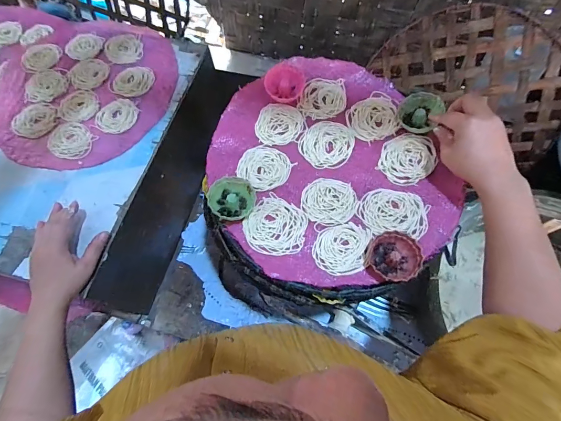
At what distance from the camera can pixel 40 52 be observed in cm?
63.7

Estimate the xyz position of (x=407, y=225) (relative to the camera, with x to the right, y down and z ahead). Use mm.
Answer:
(165, 20, 408)

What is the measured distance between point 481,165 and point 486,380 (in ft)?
0.757

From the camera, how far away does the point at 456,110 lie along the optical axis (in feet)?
1.322

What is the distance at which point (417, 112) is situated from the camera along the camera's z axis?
17.93 inches

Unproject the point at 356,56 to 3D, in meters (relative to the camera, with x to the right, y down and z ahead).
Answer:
(0.182, -0.367, 0.751)

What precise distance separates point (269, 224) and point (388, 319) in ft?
1.270

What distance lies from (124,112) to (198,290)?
38.4 centimetres

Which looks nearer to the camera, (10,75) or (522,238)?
(522,238)

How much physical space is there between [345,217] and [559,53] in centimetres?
50.2

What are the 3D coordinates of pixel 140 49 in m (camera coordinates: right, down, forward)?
(-0.286, -0.330, 0.644)

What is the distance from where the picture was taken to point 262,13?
0.743 m

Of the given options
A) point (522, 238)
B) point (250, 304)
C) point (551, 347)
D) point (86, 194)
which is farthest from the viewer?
point (250, 304)

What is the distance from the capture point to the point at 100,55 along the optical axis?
0.642 metres

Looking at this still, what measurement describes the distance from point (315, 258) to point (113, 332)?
1.265m

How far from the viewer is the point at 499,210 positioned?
0.356m

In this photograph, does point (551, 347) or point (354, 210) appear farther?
point (354, 210)

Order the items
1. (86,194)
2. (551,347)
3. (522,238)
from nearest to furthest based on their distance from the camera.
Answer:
(551,347) < (522,238) < (86,194)

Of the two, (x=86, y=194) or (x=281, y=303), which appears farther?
(x=281, y=303)

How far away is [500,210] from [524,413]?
0.204 meters

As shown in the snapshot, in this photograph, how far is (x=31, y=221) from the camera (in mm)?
497

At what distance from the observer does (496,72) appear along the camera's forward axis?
580mm

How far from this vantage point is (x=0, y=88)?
60.7 centimetres
